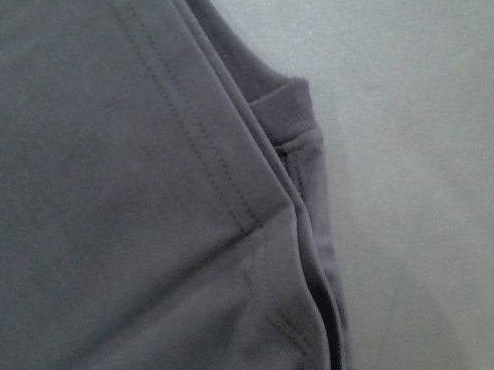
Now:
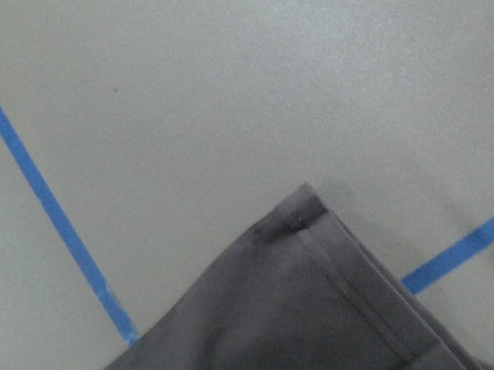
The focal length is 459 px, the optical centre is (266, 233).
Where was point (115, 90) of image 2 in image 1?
out of view
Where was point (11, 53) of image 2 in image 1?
out of view
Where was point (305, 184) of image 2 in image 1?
out of view
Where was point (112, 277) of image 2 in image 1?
out of view
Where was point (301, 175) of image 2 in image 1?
out of view
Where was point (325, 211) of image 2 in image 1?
out of view
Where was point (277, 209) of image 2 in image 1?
out of view
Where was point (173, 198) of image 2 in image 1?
out of view
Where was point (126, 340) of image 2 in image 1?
out of view
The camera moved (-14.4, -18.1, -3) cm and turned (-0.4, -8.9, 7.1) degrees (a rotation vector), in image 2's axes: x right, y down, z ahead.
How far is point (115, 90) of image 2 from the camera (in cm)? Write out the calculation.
Same point in image 1: out of view, so can't triangulate
Estimated depth ≈ 26.9 cm
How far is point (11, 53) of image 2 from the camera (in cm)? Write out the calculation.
Same point in image 1: out of view, so can't triangulate
Estimated depth ≈ 28.9 cm
